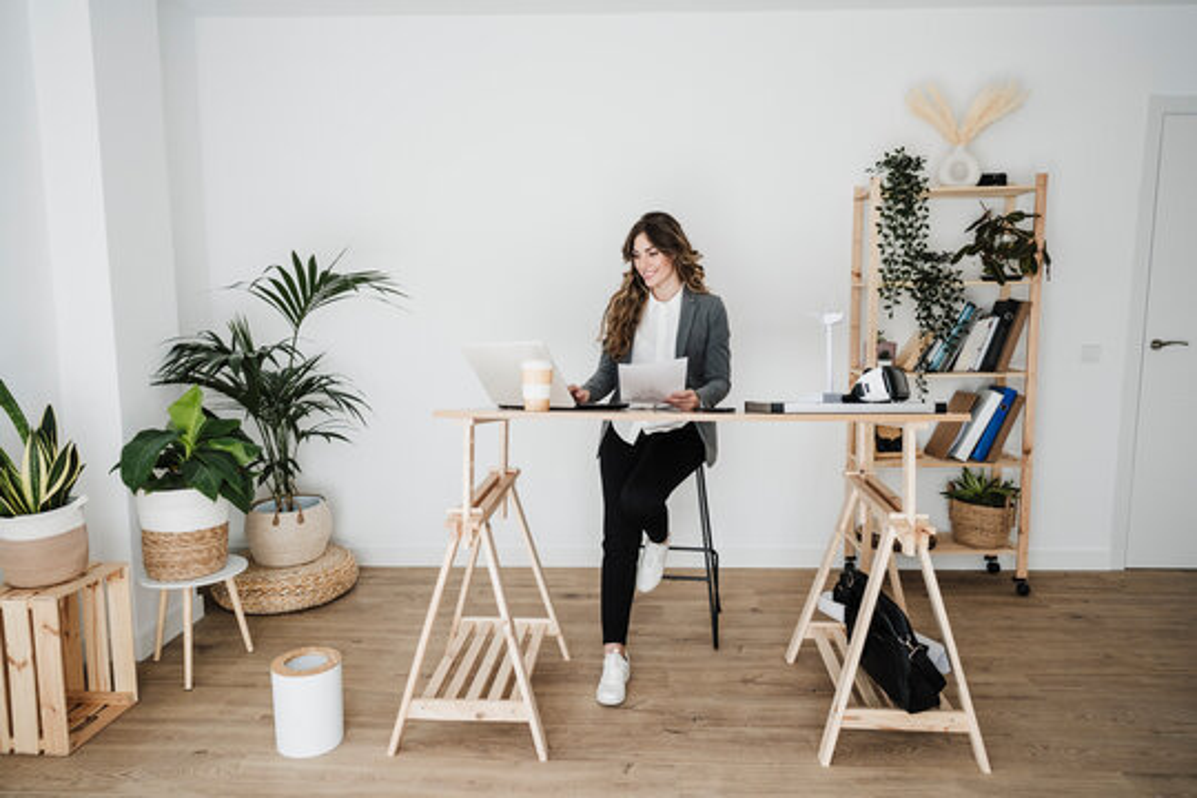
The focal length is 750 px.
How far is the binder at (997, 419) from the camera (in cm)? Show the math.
Edges: (1006, 387), (982, 461)
Physical size ≈ 34.0 cm
Size in pixels = sqrt((1006 - 982)^2 + (461 - 387)^2) = 78 px
Distance = focal length * physical size / size in pixels = 750 * 34.0 / 78 = 326.9 cm
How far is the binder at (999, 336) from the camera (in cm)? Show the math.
Edges: (1010, 298), (986, 372)
Physical size ≈ 33.4 cm
Size in pixels = sqrt((1010 - 986)^2 + (372 - 298)^2) = 78 px
Distance = focal length * physical size / size in pixels = 750 * 33.4 / 78 = 321.2 cm
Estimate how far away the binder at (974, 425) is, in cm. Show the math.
Edges: (996, 390), (956, 460)
Physical size ≈ 35.5 cm
Size in pixels = sqrt((996 - 956)^2 + (460 - 390)^2) = 81 px
Distance = focal length * physical size / size in pixels = 750 * 35.5 / 81 = 328.7 cm
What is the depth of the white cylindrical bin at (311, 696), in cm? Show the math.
Edges: (305, 646), (310, 758)
Physical size ≈ 31.5 cm
Size in pixels = sqrt((310 - 305)^2 + (758 - 646)^2) = 112 px
Distance = focal length * physical size / size in pixels = 750 * 31.5 / 112 = 210.9 cm
